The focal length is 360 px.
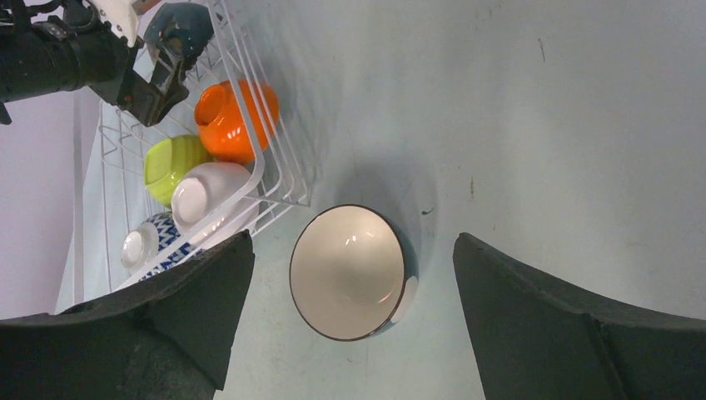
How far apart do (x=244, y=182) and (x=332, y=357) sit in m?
0.208

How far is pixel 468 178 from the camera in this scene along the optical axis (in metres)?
0.329

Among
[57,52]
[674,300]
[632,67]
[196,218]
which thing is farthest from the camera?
[196,218]

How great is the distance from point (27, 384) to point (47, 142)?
946 millimetres

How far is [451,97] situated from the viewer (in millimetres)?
358

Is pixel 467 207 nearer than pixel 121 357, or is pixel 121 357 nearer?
pixel 121 357

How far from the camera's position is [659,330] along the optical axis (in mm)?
50

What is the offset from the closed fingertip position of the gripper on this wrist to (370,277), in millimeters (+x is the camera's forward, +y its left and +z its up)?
(204, -16, -60)

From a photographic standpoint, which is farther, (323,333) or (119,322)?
(323,333)

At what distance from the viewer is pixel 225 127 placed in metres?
0.410

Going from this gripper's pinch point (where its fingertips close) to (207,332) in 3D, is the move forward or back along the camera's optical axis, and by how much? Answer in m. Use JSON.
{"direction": "back", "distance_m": 0.047}

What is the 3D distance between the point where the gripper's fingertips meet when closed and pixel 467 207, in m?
0.202

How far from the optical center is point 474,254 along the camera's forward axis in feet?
0.406

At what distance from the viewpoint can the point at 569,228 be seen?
278mm

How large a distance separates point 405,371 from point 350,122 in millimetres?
264

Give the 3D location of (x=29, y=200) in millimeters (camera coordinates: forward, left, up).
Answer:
(720, 662, -1)

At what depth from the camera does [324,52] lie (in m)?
0.467

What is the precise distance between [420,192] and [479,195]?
5.6cm

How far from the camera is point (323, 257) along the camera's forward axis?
353 millimetres

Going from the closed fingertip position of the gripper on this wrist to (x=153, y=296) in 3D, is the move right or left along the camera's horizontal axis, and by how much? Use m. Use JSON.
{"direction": "left", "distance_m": 0.045}

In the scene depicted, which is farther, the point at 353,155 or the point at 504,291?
the point at 353,155

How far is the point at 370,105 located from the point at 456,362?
275 millimetres

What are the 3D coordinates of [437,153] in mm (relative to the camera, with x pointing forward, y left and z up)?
(351, -80, 45)

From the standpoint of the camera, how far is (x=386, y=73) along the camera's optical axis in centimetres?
40.7

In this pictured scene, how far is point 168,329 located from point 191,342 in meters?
0.014

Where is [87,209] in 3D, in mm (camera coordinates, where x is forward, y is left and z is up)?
(706, 534, -19)

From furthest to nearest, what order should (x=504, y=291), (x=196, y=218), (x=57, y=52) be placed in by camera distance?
(x=196, y=218), (x=57, y=52), (x=504, y=291)
